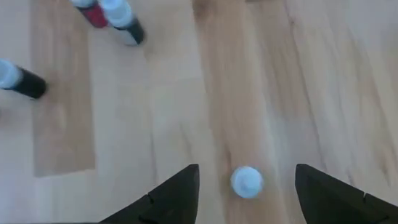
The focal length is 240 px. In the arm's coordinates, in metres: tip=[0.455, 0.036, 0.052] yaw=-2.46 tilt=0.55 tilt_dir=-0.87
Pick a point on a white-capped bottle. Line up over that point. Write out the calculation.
White-capped bottle: at (245, 181)
Going straight down, the gripper lands at: (243, 173)
Error right in the image ≈ 0.000 m
Error up in the image ≈ -0.004 m
Image right, in the arm's axes = (cos(yaw), sin(yaw)) = (cos(-2.46), sin(-2.46)) = (-0.777, -0.630)
Image up, in the arm's axes = (-sin(yaw), cos(yaw)) = (0.630, -0.777)
Move = error right × image right + error up × image up = 0.000 × (-0.777, -0.630) + (-0.004) × (0.630, -0.777) = (-0.003, 0.003) m
Goal = tip + move = (0.455, 0.036) + (-0.003, 0.003) = (0.452, 0.039) m
Length of the move = √((-0.003)² + 0.003²) = 0.004 m
Lined up to begin with (within 0.02 m)? 0.004 < 0.02, so yes
